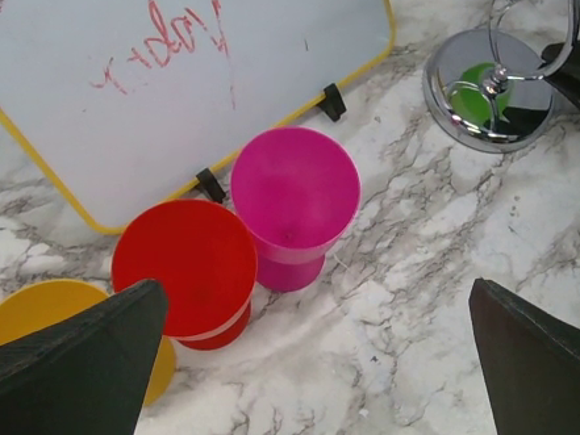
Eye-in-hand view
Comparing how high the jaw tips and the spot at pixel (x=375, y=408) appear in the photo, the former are higher.
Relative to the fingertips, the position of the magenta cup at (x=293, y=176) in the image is higher.
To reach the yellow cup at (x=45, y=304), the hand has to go left.
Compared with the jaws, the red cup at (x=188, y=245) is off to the left.
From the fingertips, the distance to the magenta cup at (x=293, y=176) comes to 25.1 centimetres.
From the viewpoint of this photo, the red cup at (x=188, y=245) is 34.6 centimetres away.
